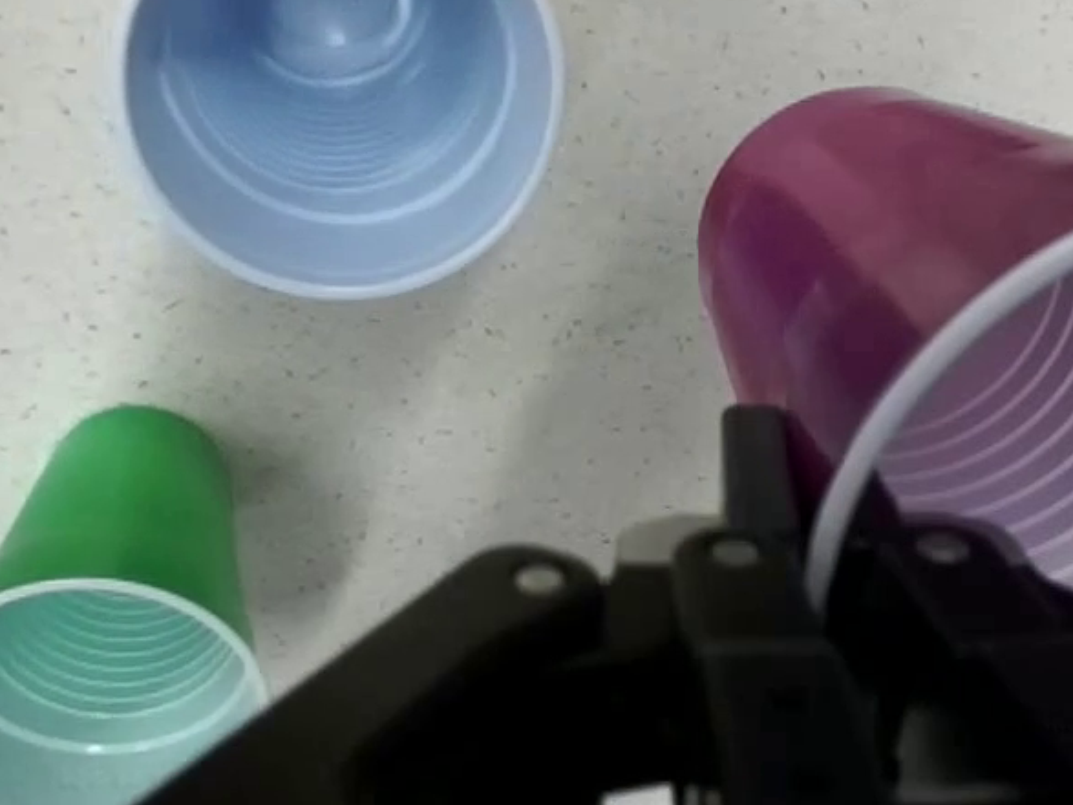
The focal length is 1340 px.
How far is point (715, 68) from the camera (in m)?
0.41
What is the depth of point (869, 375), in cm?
14.1
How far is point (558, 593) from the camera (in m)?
0.12
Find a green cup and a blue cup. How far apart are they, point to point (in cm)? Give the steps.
Green cup: pixel (88, 674), depth ~ 38.6 cm
Blue cup: pixel (340, 79), depth ~ 38.2 cm
Gap across the image ~ 18.5 cm
Depth gap = 38.6 - 38.2 = 0.4 cm
Distance = sqrt(gap across the image**2 + depth gap**2) = sqrt(18.5**2 + 0.4**2) = 18.5 cm
